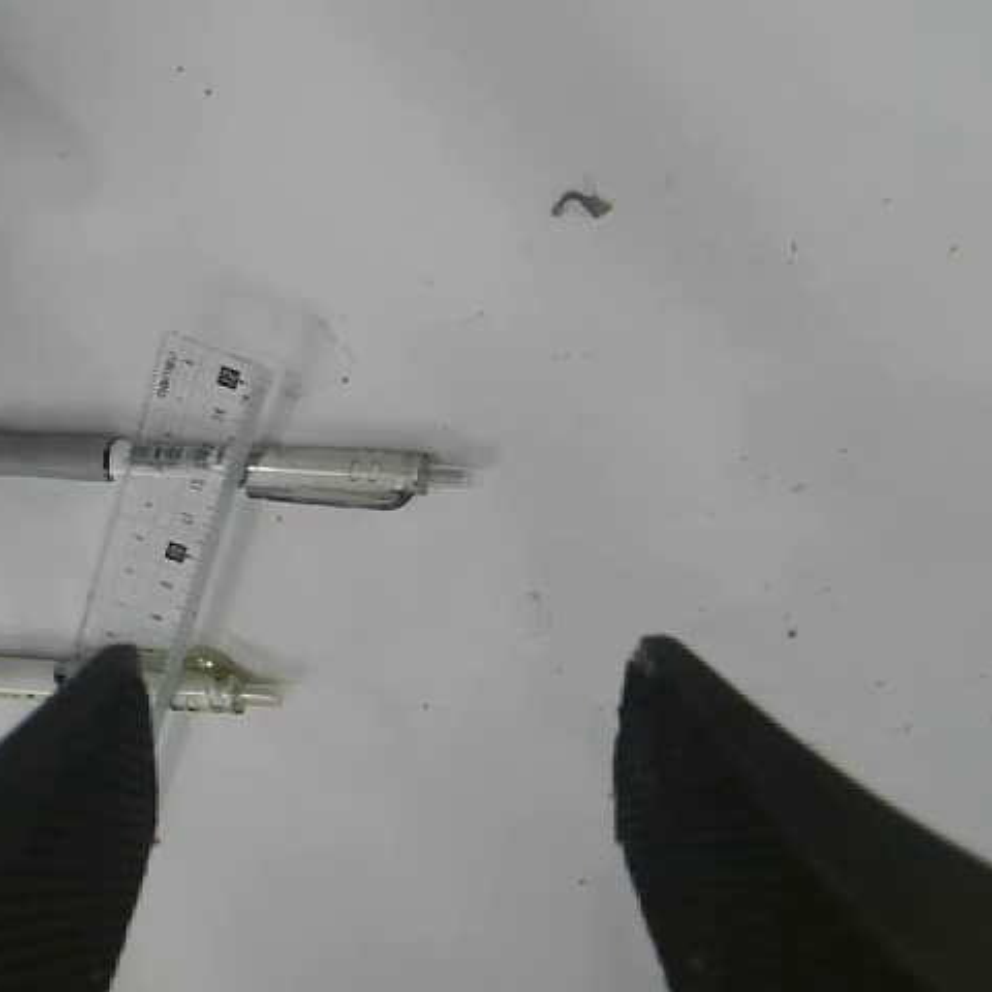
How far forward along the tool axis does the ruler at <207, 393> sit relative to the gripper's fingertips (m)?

roughly 0.153 metres

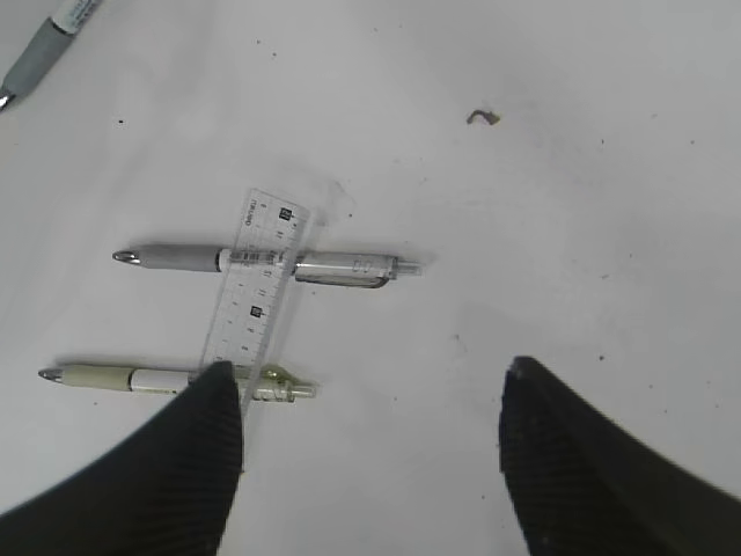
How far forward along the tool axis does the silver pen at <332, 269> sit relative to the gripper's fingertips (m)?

roughly 0.136 metres

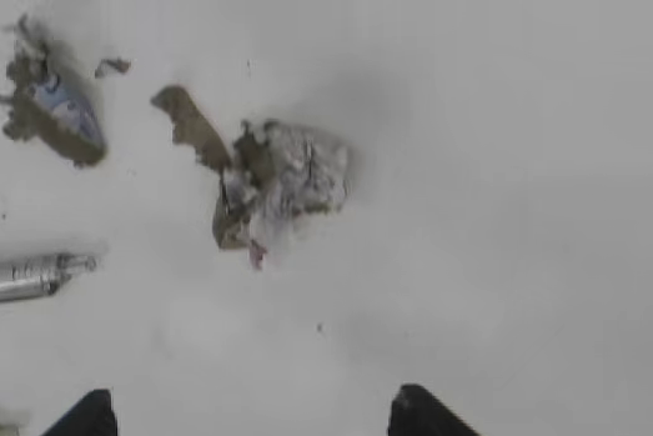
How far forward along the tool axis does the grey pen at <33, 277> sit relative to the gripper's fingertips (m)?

roughly 0.118 metres

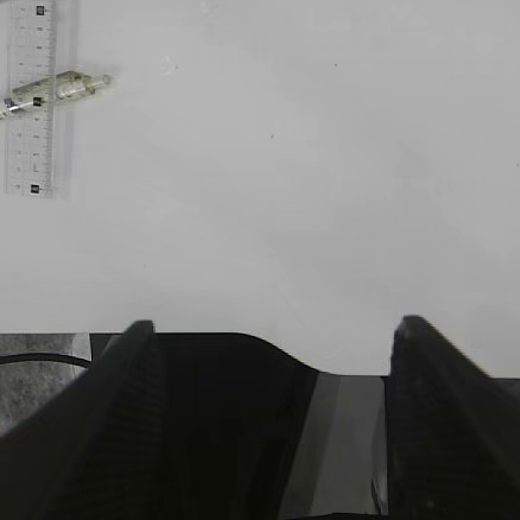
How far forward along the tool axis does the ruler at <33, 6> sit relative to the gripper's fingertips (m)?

roughly 0.249 metres

